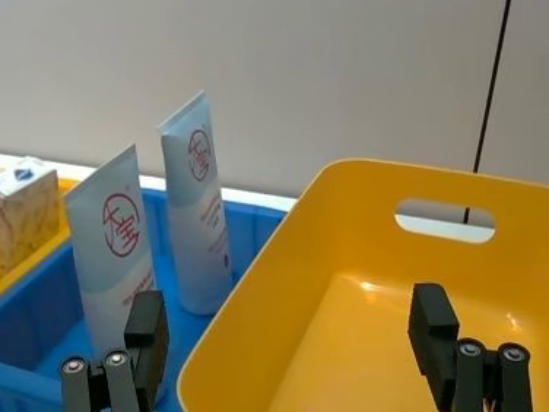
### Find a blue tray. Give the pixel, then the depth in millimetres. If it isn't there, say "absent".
<41, 317>, 416 mm

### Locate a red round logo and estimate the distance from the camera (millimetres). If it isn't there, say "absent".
<121, 224>, 329 mm

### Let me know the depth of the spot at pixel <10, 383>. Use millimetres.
The depth is 320 mm.

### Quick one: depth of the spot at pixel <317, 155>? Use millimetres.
Approximately 617 mm.

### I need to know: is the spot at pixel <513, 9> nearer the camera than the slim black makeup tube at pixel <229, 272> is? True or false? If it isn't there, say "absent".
absent

